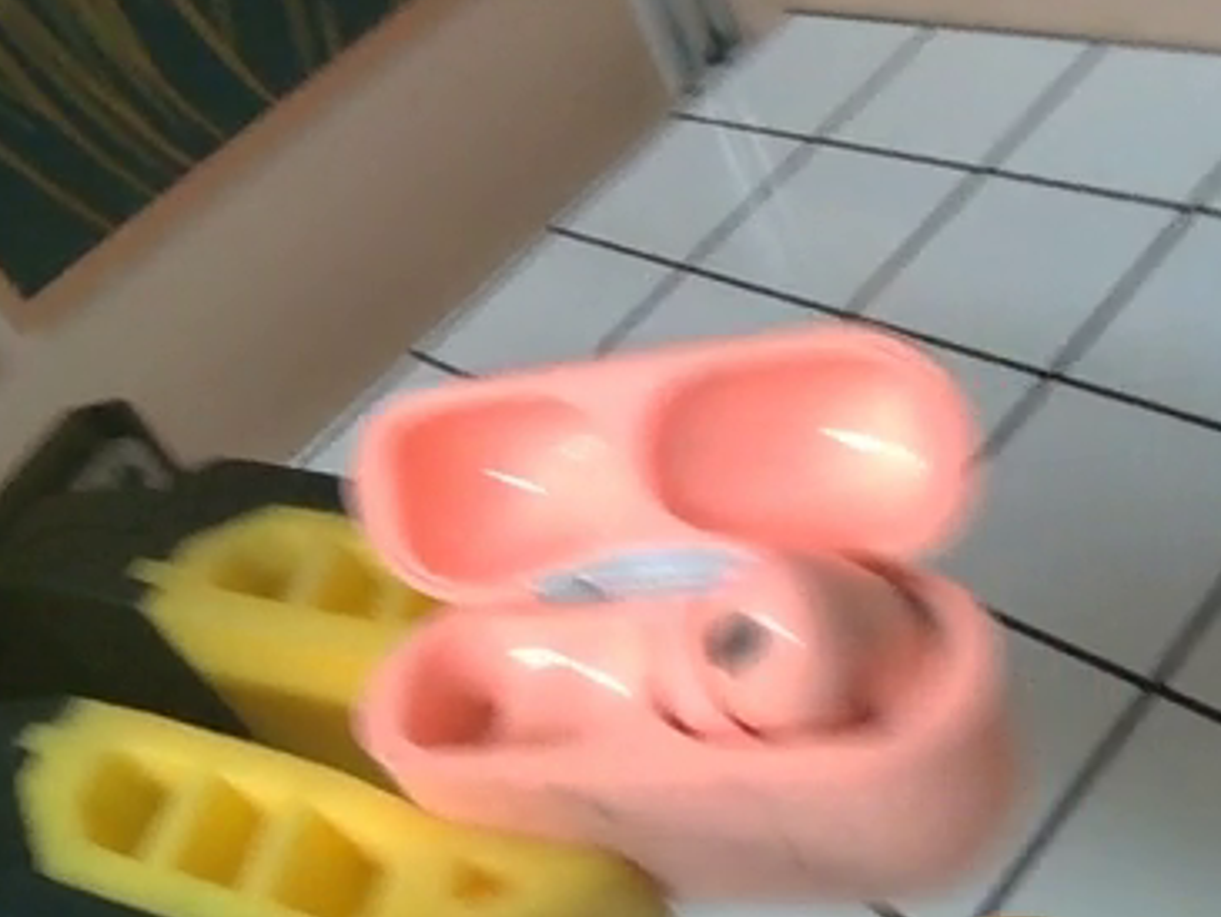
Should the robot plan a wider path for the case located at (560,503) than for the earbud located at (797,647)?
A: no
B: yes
B: yes
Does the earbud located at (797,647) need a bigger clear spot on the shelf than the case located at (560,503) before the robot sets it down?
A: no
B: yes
A: no
